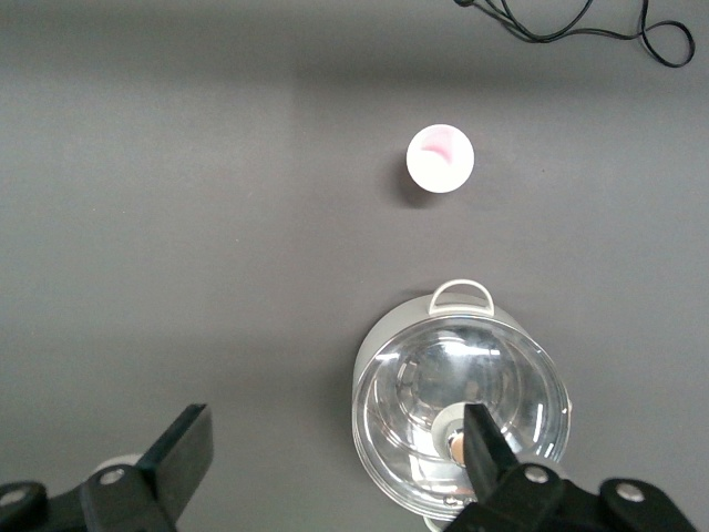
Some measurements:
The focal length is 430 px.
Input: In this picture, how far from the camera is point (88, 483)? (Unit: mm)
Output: Its depth is about 106mm.
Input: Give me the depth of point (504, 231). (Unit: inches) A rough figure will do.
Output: Looks like 23in.
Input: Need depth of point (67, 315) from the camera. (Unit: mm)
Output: Roughly 614mm.
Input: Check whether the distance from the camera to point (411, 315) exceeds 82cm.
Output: Nope
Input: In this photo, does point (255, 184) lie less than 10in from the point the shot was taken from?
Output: Nope
